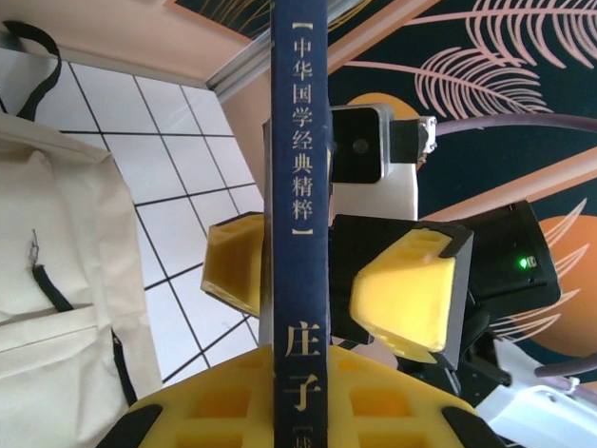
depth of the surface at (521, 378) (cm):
27.5
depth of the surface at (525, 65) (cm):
56.9
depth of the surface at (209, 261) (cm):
15.8
